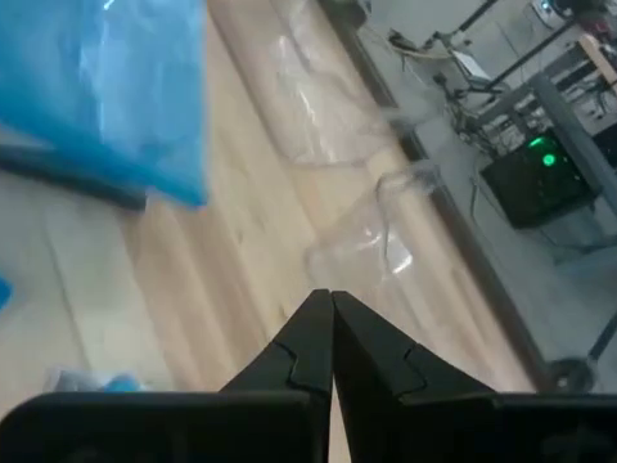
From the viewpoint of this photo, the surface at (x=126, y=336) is 10.1in away.
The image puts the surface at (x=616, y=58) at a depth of 106.6in.
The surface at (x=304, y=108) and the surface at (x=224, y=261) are 9.3in apart.
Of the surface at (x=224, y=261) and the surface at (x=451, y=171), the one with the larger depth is the surface at (x=451, y=171).
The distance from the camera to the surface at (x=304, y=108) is 19.0in.
